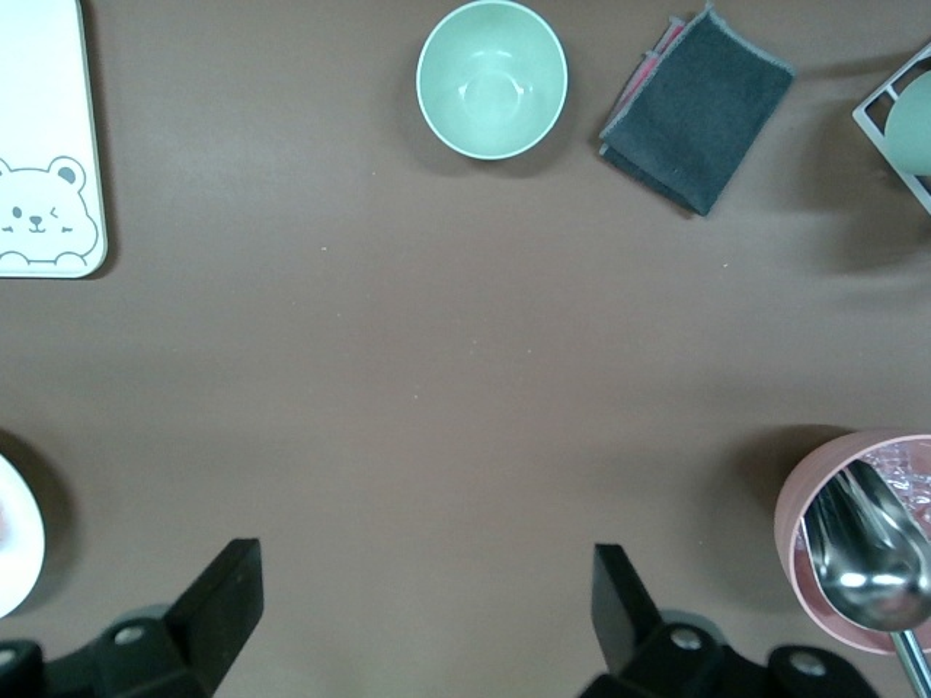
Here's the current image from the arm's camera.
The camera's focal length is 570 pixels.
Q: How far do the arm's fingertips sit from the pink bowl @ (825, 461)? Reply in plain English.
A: It's 43.9 cm.
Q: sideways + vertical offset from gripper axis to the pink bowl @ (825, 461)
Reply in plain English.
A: Go 31.5 cm to the right and 6.9 cm down.
